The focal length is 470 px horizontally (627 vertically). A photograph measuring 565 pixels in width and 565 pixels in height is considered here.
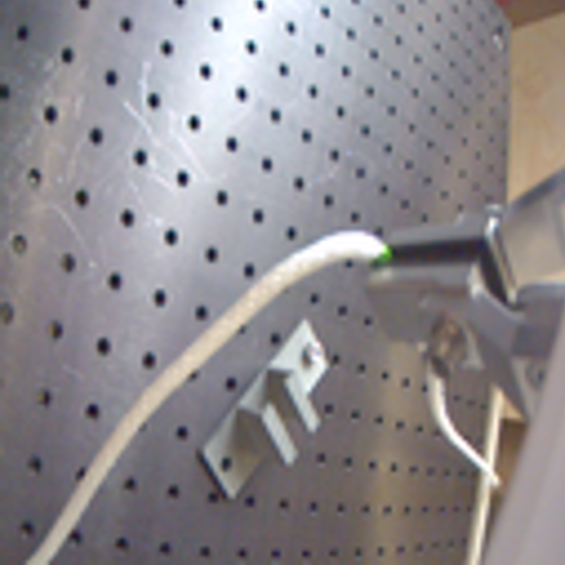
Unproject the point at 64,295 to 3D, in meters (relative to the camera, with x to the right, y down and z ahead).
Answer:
(-0.103, 0.005, 0.205)

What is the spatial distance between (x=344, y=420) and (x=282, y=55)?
7.25 inches

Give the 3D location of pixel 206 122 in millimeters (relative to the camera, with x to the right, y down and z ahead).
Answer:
(-42, -67, 251)

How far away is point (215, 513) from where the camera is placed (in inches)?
9.86

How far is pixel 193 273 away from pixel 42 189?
0.282 ft

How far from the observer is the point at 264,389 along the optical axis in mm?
268

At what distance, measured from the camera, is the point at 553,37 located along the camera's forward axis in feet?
2.92

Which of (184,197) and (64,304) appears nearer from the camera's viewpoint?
(64,304)

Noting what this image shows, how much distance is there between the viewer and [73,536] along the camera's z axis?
20.7 cm

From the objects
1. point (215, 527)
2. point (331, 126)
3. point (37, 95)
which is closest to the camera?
point (37, 95)

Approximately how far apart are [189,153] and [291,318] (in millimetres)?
96

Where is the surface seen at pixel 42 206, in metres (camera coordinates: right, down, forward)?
(-0.113, -0.027, 0.199)

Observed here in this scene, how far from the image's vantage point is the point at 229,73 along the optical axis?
260mm

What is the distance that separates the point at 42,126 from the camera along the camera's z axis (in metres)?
0.20

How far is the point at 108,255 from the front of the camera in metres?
0.22

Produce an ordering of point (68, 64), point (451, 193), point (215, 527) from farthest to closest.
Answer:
point (451, 193)
point (215, 527)
point (68, 64)

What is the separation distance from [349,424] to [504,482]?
25.18 inches

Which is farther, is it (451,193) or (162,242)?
(451,193)

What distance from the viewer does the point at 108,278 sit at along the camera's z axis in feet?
0.79

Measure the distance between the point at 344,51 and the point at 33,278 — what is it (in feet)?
0.76

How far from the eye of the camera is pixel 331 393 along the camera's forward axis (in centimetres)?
30.2

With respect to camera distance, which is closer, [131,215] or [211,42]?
[131,215]

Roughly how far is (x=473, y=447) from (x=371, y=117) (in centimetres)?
25.3
